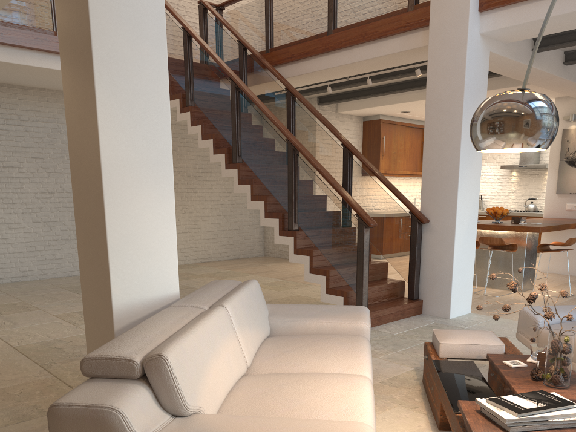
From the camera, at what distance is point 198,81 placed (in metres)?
7.20

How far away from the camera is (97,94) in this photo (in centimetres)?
299

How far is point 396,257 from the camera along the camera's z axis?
600cm

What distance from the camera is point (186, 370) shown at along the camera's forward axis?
2.00 meters

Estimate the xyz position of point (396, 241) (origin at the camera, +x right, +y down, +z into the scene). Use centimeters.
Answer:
(123, 29, 601)

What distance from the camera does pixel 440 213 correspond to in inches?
223

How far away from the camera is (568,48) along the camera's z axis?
6.83 metres

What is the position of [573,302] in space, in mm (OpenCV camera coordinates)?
(3557, 1058, 6423)

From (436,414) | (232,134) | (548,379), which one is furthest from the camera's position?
(232,134)

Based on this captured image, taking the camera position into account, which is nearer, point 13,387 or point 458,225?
point 13,387

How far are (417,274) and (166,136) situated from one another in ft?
11.5

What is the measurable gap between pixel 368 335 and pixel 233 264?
6729 millimetres

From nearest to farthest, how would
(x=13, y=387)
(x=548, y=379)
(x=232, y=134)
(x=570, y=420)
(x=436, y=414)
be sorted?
(x=570, y=420) → (x=548, y=379) → (x=436, y=414) → (x=13, y=387) → (x=232, y=134)

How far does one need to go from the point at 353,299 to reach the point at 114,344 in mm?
3608

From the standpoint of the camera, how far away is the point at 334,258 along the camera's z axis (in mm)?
5496

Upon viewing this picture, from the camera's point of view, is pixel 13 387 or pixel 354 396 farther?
pixel 13 387

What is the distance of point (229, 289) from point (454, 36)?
12.1 ft

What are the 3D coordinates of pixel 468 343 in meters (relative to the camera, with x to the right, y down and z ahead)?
(1.14, 0.80, 3.23)

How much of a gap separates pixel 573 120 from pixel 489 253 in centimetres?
291

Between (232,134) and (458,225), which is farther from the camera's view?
(232,134)

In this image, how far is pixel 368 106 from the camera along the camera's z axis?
32.7 feet

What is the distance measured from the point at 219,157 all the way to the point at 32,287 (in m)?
3.44

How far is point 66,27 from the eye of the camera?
3185 millimetres
